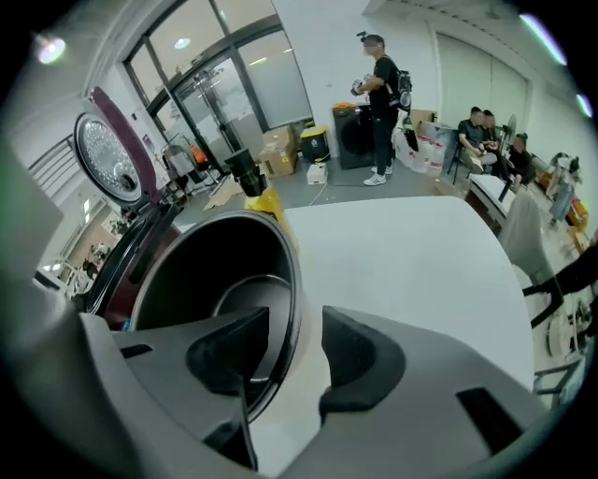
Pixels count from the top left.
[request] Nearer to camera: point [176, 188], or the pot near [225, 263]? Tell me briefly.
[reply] That's the pot near [225, 263].
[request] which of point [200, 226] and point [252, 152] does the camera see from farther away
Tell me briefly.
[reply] Point [252, 152], it's more distant.
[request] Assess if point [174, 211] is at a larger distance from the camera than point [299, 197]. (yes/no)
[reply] No.
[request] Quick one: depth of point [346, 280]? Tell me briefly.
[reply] That's 8.9 in.
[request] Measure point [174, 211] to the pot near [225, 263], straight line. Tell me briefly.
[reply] Estimated: 6.2 in.
